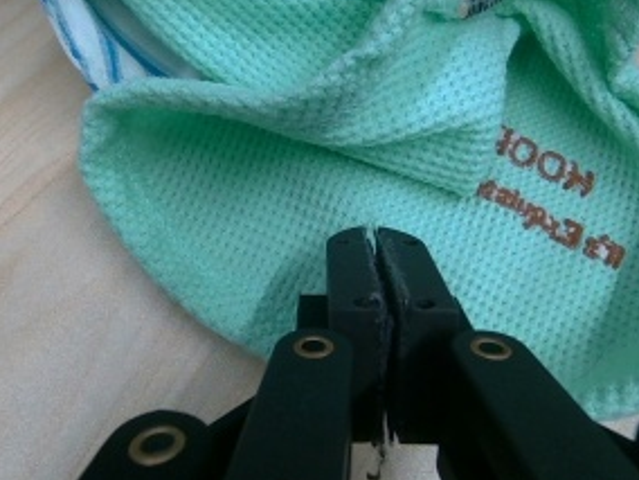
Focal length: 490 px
- Which one is more distant from the lens: the point at (610, 418) or the point at (511, 181)?
- The point at (511, 181).
- Work out how far the cloth @ (325, 138) is from the camera's viewpoint.
- 9.3 cm.
- The point at (250, 66) is how far from the camera?
- 10.5 cm.
- From where this photo was taken, how far away is the point at (201, 332)?
- 10.9 cm.
- Let me know the depth of the point at (5, 181).
- 11.7 cm.
- Checking: how far is the point at (203, 411) from my camera right now?
- 10.3 cm.
